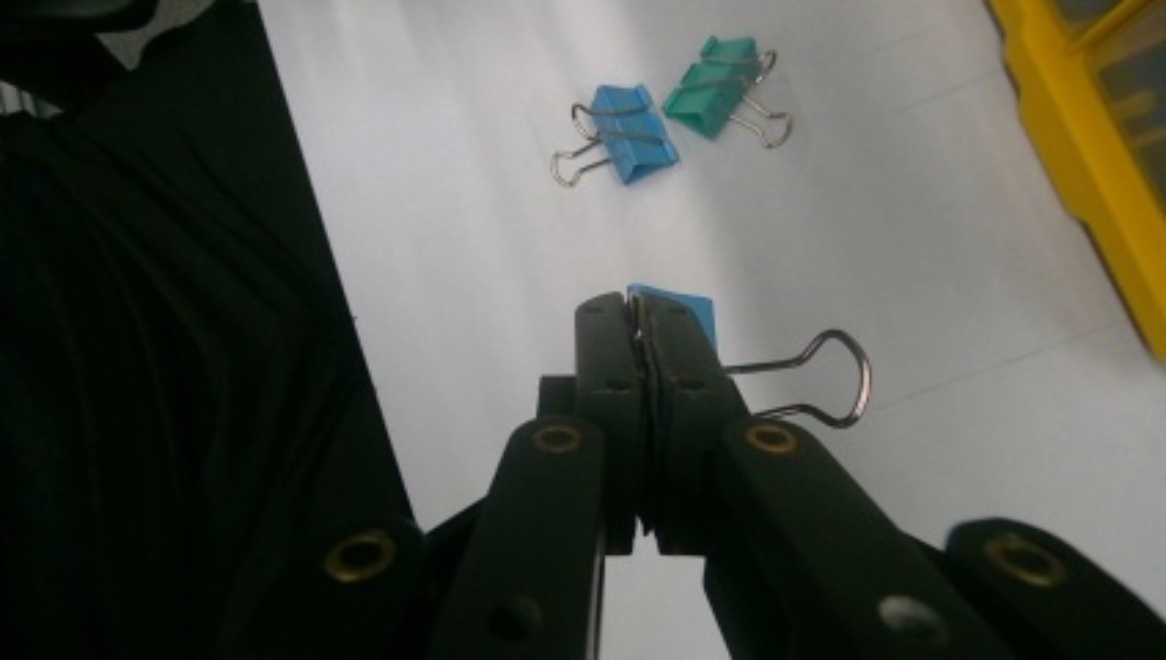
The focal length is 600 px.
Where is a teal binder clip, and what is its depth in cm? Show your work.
Pixel: (730, 70)
Edge pixels: (719, 133), (758, 55)
Apparent size = √((758 − 719)² + (133 − 55)²) = 87 px
Real size ≈ 3.7 cm
Distance = focal length × real size ÷ apparent size = 600 × 3.7 ÷ 87 = 25.5 cm
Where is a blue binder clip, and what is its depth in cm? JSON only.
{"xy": [628, 130], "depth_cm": 27.1}
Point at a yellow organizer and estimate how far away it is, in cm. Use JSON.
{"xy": [1082, 45], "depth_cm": 23.2}
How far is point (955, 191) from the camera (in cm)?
26.6
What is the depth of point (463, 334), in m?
0.29
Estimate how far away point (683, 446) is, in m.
0.08
